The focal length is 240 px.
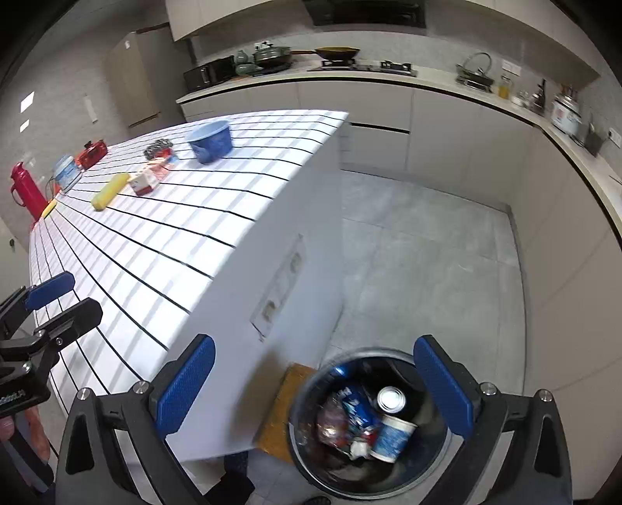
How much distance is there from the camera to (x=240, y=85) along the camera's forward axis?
1.437 meters

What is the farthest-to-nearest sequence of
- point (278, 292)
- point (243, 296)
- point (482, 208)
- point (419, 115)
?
point (482, 208)
point (419, 115)
point (278, 292)
point (243, 296)

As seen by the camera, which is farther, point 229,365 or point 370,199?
point 370,199

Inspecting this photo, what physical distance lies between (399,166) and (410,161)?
103mm

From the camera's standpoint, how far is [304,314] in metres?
0.591

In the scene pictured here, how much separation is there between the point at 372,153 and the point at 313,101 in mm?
569

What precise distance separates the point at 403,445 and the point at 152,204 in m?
0.592

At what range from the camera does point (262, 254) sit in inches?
12.06

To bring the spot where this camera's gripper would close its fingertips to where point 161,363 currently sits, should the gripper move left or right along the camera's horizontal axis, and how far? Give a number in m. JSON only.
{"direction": "left", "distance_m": 0.130}

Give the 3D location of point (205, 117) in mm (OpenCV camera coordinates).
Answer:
(-1025, -1425, 1780)

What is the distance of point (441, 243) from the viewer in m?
1.291

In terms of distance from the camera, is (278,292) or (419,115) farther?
(419,115)

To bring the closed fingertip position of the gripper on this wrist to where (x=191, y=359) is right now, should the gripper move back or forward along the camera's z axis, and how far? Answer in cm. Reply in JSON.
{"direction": "back", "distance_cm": 4.5}

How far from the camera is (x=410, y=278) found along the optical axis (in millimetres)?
1183

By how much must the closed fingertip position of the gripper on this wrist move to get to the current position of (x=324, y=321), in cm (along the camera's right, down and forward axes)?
(4.1, 15.2, 69.6)

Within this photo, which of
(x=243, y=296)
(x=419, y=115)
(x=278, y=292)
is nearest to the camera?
(x=243, y=296)

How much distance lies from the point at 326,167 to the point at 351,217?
1.078 metres

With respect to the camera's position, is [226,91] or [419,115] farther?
[226,91]

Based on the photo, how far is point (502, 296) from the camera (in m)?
1.030

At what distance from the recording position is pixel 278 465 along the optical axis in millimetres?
725

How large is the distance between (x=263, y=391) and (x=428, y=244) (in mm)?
1217

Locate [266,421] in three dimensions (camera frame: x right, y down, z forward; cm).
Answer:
(-11.3, 37.8, 49.3)

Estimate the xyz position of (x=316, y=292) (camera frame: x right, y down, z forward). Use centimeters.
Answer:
(0.9, 6.7, 64.0)

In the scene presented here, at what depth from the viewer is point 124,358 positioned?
0.159 metres

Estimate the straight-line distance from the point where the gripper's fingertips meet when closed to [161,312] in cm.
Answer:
15.3

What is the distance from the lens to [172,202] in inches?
11.48

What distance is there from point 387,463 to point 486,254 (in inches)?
53.18
